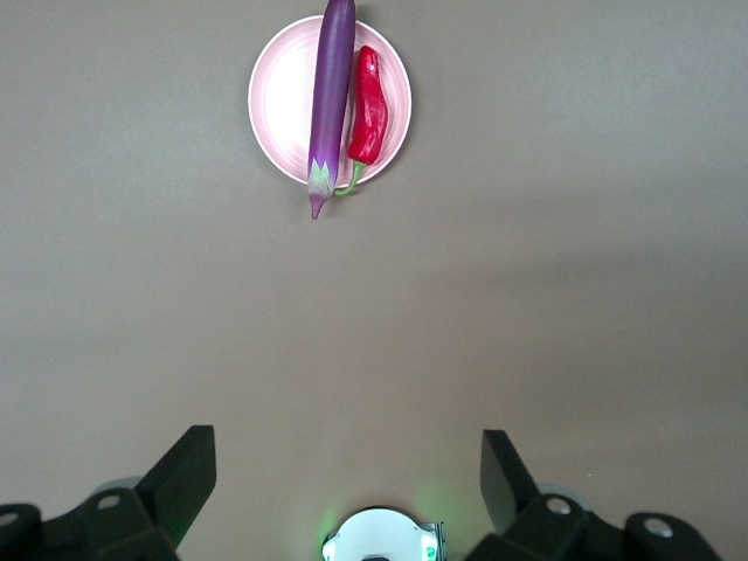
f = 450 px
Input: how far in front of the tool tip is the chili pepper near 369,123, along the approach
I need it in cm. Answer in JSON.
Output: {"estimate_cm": 38.7}
